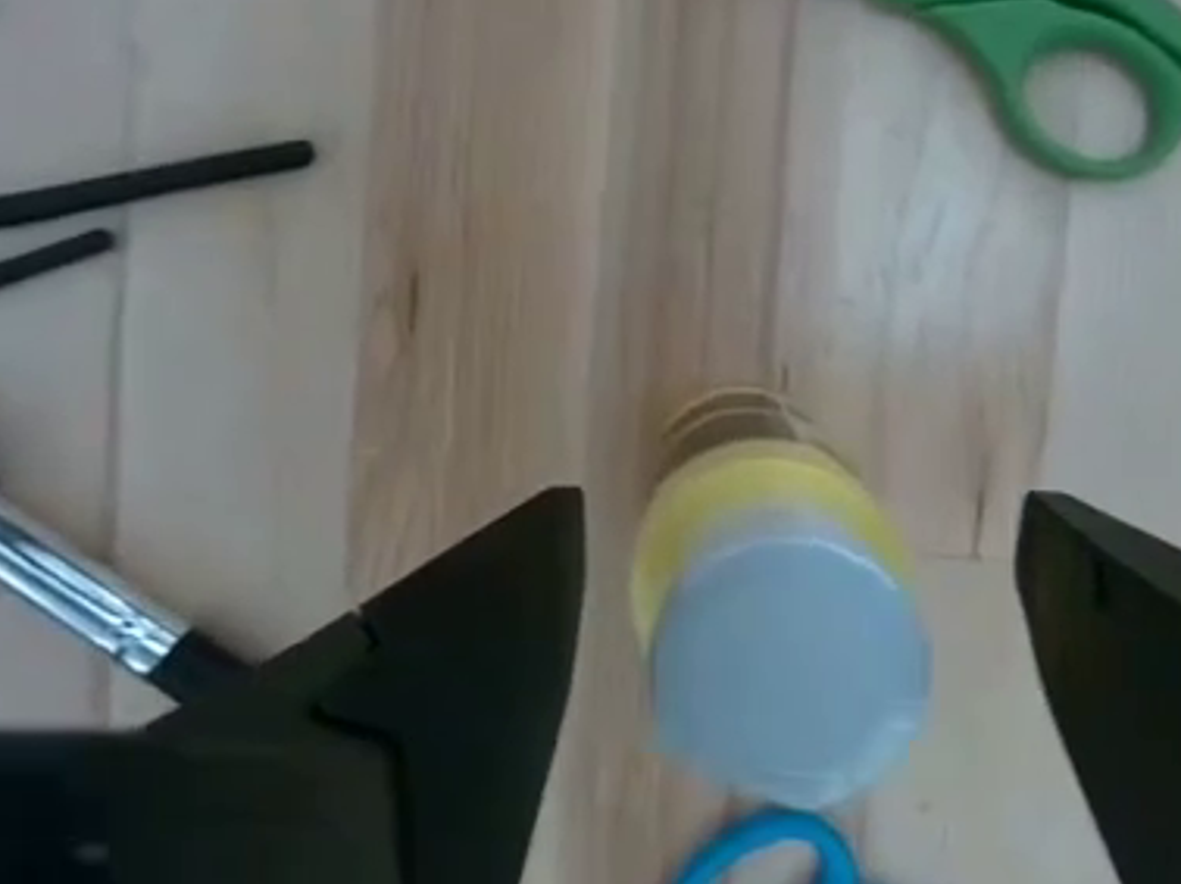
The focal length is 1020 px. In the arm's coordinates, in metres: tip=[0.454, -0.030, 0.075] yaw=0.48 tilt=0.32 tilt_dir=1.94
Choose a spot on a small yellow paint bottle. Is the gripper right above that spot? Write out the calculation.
Small yellow paint bottle: pixel (782, 610)
Where the gripper would land: (807, 528)
Offset right in the picture ≈ -0.004 m
Offset up in the picture ≈ -0.004 m
Picture right, in the arm's axes = (cos(yaw), sin(yaw)) = (cos(0.48), sin(0.48)) = (0.887, 0.462)
Picture up, in the arm's axes = (-sin(yaw), cos(yaw)) = (-0.462, 0.887)
Move = offset right × picture right + offset up × picture up = -0.004 × (0.887, 0.462) + (-0.004) × (-0.462, 0.887) = (-0.002, -0.005) m
Goal = tip + move = (0.454, -0.030) + (-0.002, -0.005) = (0.452, -0.035) m
Distance to move = √((-0.002)² + (-0.005)²) = 0.005 m
Lined up (within 0.02 m)? 0.005 < 0.02, so yes
